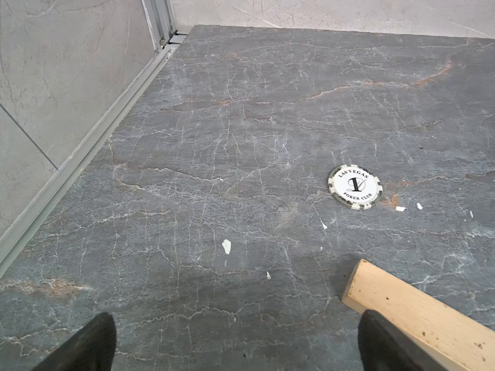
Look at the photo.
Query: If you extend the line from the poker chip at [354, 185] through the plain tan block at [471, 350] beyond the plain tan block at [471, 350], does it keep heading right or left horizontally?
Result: right
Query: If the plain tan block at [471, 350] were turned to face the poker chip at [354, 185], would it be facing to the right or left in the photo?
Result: left
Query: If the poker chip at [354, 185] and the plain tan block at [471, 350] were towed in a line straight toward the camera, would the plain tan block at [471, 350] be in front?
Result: yes
